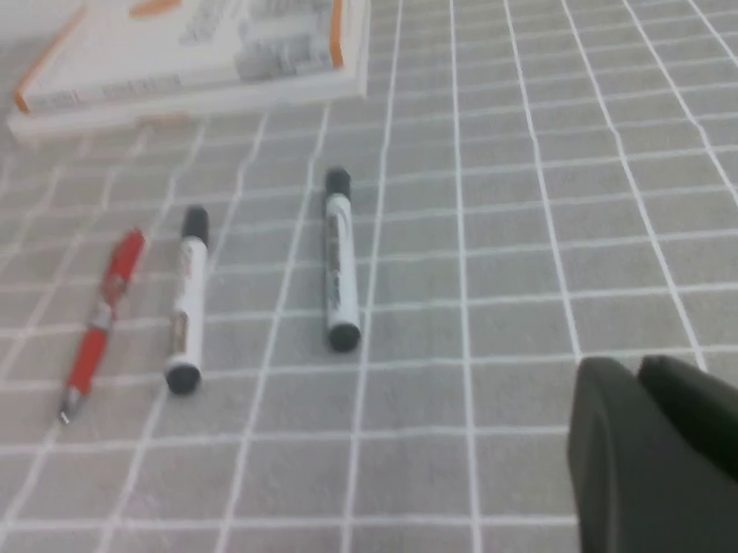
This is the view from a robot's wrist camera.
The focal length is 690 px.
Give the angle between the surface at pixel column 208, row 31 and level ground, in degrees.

roughly 3 degrees

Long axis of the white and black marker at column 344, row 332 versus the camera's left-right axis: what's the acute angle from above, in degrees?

roughly 87 degrees

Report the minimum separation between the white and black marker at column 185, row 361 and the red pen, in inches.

roughly 1.1 inches

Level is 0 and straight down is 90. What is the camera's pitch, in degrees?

roughly 39 degrees

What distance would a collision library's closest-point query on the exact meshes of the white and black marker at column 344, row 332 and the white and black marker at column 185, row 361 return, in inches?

roughly 2.4 inches

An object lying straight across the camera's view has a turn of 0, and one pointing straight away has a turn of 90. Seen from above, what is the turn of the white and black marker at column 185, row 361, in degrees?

roughly 82 degrees

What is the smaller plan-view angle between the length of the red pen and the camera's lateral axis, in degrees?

roughly 89 degrees

